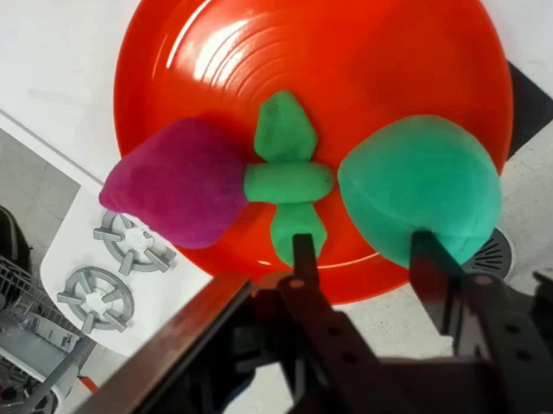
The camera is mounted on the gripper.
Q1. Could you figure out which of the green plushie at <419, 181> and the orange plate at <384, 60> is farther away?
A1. orange plate

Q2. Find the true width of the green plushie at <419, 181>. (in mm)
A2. 58

